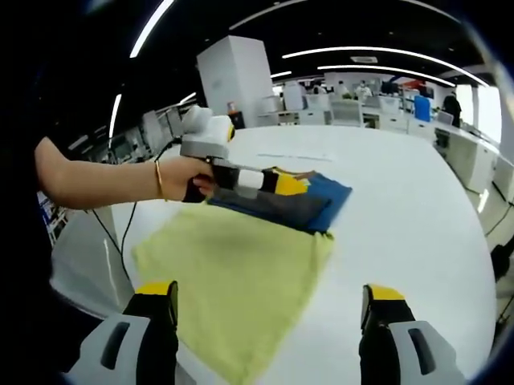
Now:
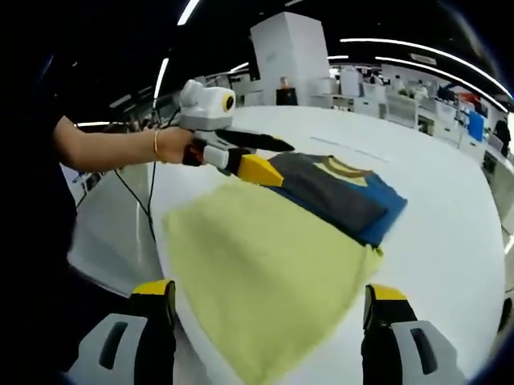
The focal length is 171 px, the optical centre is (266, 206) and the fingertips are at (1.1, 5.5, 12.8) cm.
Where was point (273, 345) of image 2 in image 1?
[246, 341]
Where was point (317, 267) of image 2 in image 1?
[272, 262]
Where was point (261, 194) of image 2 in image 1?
[213, 212]
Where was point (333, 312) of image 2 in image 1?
[296, 299]
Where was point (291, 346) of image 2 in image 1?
[265, 339]
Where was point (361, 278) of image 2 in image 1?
[316, 263]
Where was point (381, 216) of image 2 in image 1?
[325, 206]
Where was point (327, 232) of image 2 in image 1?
[277, 231]
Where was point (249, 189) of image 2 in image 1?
[202, 210]
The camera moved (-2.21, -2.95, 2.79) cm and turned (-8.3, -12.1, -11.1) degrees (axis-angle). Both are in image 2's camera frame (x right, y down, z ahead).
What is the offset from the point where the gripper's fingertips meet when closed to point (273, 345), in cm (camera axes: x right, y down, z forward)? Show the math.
Same point in image 1: (246, 341)
Lens distortion: too large to triangulate
Depth by eye ≈ 13.9 cm
Right of the camera ≈ 0.7 cm
Down from the camera ≈ 15.1 cm
From the fingertips = (right, down, depth) - fingertips = (0.7, 15.1, 13.9) - (1.1, 5.5, 12.8) = (-0.4, 9.6, 1.1) cm
Between the fingers? no
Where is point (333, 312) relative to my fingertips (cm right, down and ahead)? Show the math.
Same point in image 1: (296, 299)
Lens distortion: too large to triangulate
Depth by eye ≈ 15.5 cm
Right of the camera ≈ 7.6 cm
Down from the camera ≈ 12.0 cm
From the fingertips = (right, down, depth) - fingertips = (7.6, 12.0, 15.5) - (1.1, 5.5, 12.8) = (6.5, 6.5, 2.7) cm
Between the fingers? no
